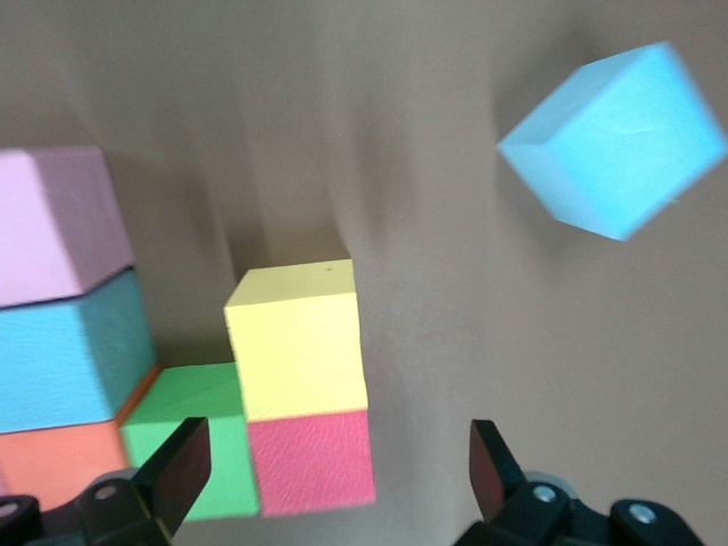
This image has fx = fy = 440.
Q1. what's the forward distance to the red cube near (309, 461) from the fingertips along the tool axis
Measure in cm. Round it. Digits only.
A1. 5

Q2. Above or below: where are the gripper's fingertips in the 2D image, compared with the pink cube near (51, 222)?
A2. below

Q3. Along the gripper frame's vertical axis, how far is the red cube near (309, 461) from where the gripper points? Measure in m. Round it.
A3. down 0.03

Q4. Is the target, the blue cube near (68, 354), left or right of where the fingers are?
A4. left

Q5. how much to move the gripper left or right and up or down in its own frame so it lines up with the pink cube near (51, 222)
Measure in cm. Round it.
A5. left 12, then up 8

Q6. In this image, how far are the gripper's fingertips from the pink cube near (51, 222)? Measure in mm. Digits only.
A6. 151

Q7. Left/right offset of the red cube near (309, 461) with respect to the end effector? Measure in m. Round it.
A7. left 0.02

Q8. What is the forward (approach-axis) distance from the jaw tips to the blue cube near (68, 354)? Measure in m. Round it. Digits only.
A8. 0.04

